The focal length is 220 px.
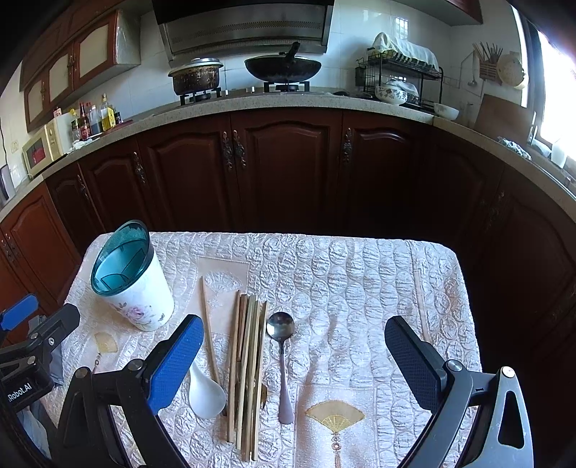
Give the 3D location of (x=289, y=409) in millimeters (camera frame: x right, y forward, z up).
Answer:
(0, 221, -183)

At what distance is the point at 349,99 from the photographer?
596mm

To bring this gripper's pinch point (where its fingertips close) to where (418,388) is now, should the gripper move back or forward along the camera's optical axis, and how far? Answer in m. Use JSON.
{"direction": "back", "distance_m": 0.063}

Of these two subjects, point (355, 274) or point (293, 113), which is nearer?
point (355, 274)

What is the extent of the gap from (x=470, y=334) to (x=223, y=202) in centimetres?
89.6

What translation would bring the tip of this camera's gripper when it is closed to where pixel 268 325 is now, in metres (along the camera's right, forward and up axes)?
(-0.032, 0.175, -0.062)

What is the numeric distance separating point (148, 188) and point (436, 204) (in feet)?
3.869

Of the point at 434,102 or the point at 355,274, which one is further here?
the point at 434,102

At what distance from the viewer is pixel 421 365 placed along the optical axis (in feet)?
0.222

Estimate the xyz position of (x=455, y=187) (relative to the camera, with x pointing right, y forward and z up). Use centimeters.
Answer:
(57.9, 59.0, 24.2)

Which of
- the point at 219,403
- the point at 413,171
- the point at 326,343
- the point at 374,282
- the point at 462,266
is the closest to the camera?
the point at 219,403

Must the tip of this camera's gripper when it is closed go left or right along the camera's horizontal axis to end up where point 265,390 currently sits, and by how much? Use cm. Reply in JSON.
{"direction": "left", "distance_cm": 3.1}

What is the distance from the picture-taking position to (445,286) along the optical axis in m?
0.310

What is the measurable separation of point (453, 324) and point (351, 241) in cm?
22.2

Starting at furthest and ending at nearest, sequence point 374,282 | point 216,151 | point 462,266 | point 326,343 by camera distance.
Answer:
point 216,151 → point 462,266 → point 374,282 → point 326,343

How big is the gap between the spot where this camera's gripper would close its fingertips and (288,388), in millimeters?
172

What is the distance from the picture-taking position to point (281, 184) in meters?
0.829

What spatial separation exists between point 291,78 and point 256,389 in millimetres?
1001

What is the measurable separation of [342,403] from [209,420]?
16.5cm

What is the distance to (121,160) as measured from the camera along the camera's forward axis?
0.664m

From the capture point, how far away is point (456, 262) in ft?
1.084

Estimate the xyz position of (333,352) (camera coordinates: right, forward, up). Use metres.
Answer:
(0.059, 0.279, -0.131)

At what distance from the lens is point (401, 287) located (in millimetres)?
326

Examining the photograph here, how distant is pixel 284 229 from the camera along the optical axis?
97.4cm

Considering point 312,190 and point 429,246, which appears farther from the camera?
point 312,190

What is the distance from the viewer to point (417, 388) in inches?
2.66

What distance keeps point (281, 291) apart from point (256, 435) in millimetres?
219
